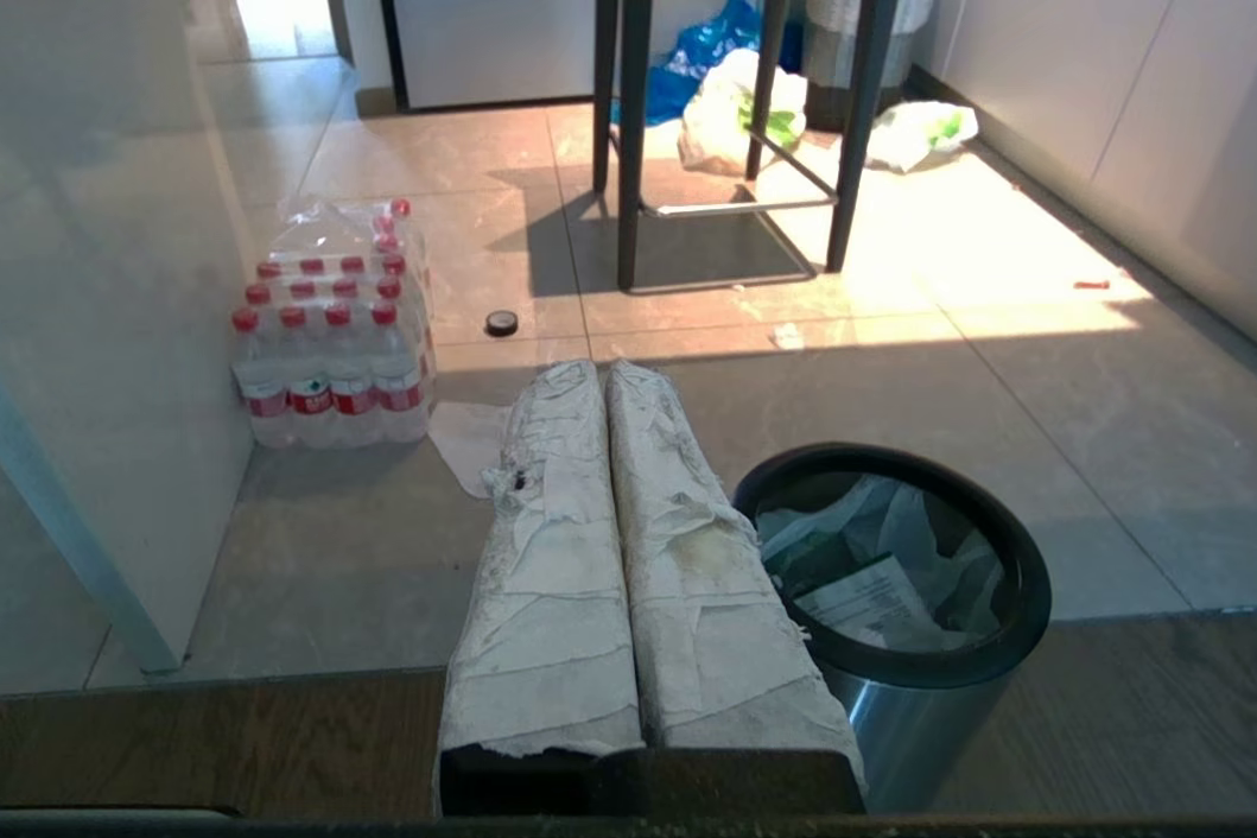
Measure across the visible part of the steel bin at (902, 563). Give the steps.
Actual size ≈ 21.3 cm
Endpoints: (848, 443), (976, 728)
Apparent size = √((976 - 848)² + (728 - 443)²) = 312 px
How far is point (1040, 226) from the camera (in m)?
1.55
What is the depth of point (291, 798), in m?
0.75
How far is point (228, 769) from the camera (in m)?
0.77
